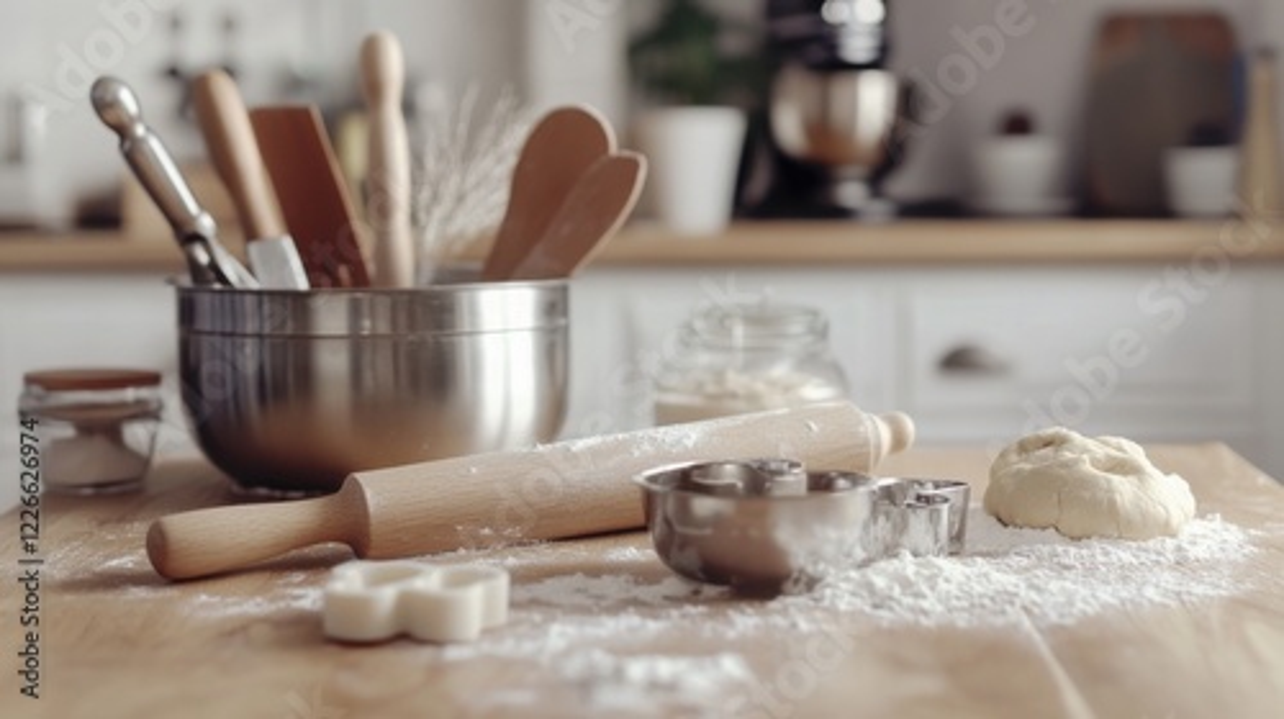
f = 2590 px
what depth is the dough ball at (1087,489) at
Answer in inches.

Close to 54.3 inches.

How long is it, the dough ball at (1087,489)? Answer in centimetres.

Best guess, 11.0 centimetres.

